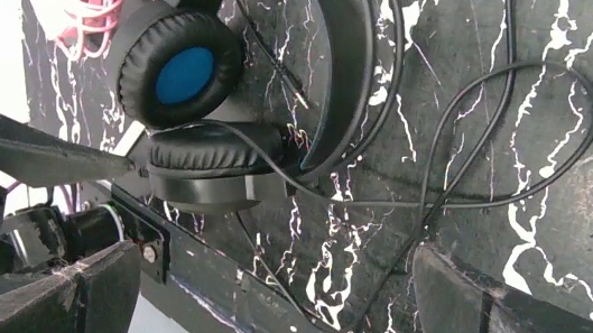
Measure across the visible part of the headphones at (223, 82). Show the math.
Actual span ≈ 18.2 cm
Edges: (109, 82), (370, 82)
Span in pixels = 370 − 109 = 261 px
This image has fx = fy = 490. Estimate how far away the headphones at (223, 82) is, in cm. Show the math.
Distance = focal length × actual span / span in pixels = 490 × 18.2 / 261 = 34.2 cm
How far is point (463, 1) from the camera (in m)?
0.27
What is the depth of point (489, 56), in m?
0.27
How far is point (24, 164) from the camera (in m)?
0.28
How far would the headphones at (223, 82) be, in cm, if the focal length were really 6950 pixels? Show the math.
Distance = focal length × actual span / span in pixels = 6950 × 18.2 / 261 = 484.6 cm
